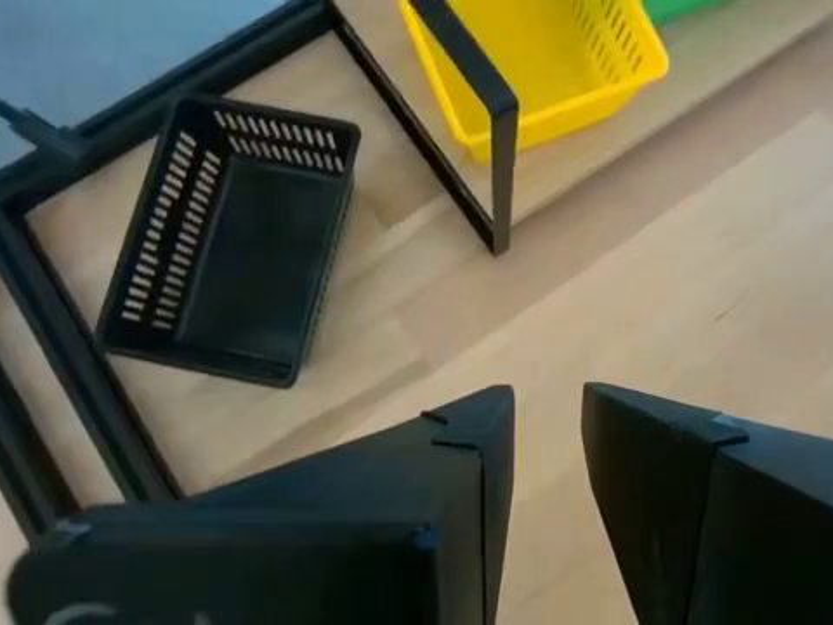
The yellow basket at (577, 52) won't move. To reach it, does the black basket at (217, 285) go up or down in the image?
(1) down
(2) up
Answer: (2)
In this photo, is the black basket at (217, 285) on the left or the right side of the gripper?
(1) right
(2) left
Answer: (2)
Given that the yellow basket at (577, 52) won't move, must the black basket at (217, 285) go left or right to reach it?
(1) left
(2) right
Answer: (2)
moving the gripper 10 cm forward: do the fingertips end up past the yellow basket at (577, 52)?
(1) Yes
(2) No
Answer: (2)
